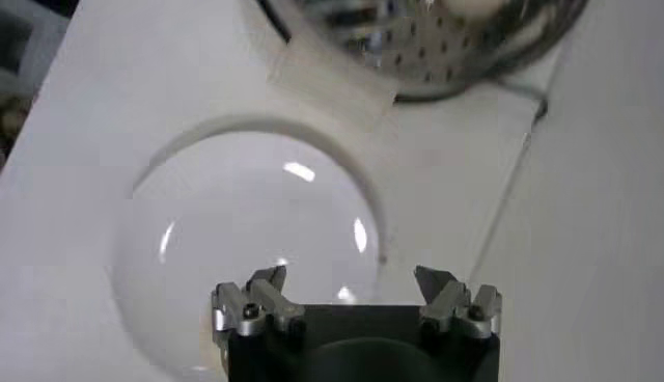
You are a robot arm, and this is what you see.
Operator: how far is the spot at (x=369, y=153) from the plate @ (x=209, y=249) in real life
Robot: roughly 221 millimetres
